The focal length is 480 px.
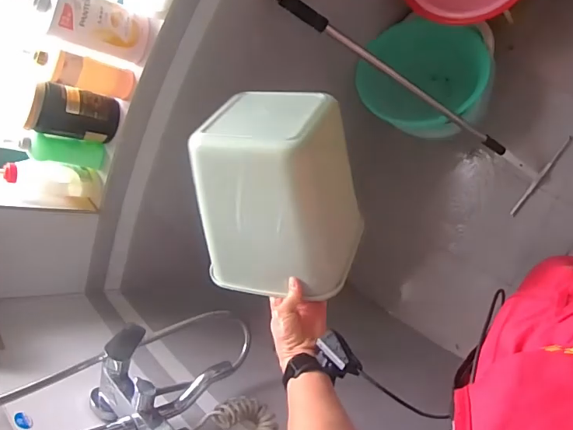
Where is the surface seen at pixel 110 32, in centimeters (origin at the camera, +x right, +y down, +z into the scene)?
(-32.3, -28.4, 74.5)

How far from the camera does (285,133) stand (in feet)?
1.965

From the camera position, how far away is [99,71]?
2.576 feet

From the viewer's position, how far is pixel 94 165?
893 mm

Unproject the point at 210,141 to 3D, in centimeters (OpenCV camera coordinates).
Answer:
(-10.2, -9.1, 62.0)

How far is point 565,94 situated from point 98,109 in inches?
48.40

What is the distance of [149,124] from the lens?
89.0 centimetres

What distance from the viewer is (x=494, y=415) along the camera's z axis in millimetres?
256

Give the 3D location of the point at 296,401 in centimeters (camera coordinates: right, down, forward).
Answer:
(-0.2, 22.0, 54.8)

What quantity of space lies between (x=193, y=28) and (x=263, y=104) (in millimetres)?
305

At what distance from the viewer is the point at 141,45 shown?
0.830m

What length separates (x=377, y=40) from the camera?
1.254 meters

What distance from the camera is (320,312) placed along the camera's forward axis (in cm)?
67.9

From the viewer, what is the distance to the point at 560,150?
3.901 feet
